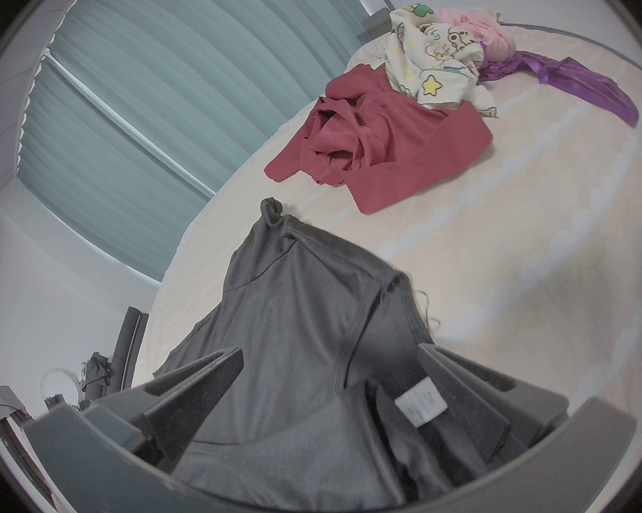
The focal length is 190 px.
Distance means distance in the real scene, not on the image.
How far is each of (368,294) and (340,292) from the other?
30 millimetres

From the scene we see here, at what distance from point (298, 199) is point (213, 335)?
0.818ft

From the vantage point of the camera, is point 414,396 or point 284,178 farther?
point 284,178

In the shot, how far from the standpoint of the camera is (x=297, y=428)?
0.11 m

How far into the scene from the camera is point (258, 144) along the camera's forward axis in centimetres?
127.8

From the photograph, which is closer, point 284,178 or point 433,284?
point 433,284

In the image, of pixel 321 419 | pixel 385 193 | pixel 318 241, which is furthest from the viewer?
pixel 318 241

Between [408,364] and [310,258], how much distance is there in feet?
0.44

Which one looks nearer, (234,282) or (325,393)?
(325,393)

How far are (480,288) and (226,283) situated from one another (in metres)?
0.31

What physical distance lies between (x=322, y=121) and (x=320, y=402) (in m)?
0.33

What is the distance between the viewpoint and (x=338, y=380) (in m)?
0.12

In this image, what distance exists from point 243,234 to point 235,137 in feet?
4.14

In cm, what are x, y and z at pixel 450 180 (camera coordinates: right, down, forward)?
(11.6, -6.8, 14.4)

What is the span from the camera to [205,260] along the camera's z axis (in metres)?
0.48

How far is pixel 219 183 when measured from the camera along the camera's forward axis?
1.42 metres

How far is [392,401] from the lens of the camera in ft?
0.30

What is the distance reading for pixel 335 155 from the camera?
0.750 ft

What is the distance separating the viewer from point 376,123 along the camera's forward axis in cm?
19.6

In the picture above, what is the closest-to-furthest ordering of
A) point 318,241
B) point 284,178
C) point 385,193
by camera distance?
point 385,193, point 318,241, point 284,178

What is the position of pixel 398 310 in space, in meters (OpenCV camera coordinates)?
(0.052, 0.036, 0.120)

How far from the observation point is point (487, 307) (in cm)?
8.9

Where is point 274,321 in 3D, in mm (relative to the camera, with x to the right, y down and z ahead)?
(-47, 66, 187)
